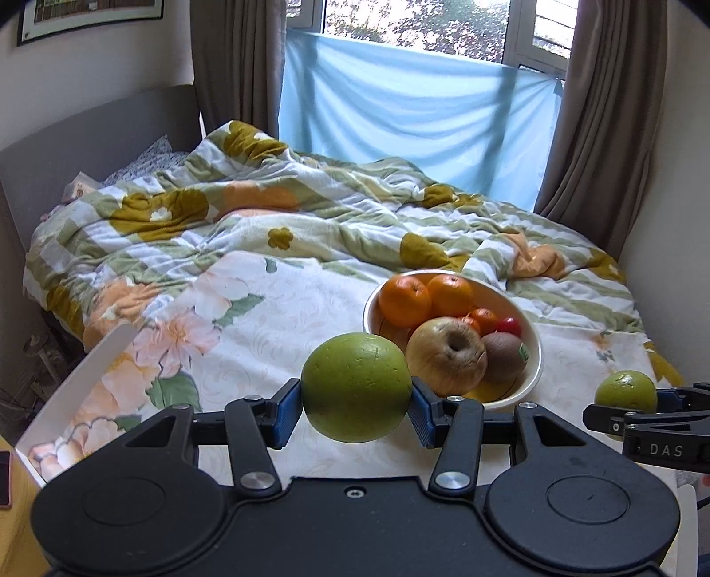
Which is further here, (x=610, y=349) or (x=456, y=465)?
(x=610, y=349)

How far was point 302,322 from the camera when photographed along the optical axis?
0.360 meters

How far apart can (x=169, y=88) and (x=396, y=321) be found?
5.067 ft

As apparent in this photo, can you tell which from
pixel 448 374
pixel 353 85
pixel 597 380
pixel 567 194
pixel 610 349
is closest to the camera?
pixel 448 374

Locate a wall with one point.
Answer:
[684, 222]

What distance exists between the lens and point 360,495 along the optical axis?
60 millimetres

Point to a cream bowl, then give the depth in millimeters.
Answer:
[535, 373], 286 millimeters

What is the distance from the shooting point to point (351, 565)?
41 mm

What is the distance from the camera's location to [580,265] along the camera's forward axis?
868mm

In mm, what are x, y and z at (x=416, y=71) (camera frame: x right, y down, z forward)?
(268, -1038, 1149)

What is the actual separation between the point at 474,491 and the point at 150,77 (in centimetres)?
170.4

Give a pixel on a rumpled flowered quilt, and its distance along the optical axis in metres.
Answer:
[275,213], 0.825 metres

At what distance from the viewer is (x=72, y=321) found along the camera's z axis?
62.8cm

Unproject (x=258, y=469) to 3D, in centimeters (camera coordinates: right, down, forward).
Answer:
(-2.2, 3.5, 6.5)

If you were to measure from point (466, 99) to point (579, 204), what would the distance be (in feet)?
2.182

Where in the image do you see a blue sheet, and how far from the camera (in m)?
[413, 116], 1.287 m

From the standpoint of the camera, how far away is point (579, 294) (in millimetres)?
762

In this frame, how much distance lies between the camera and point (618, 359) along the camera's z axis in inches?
13.67

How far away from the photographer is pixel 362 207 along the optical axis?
926mm

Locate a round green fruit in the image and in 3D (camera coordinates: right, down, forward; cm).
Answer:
(355, 387), at (0.0, 2.8, 11.9)

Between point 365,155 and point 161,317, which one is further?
point 365,155

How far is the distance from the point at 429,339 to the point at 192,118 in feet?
5.439
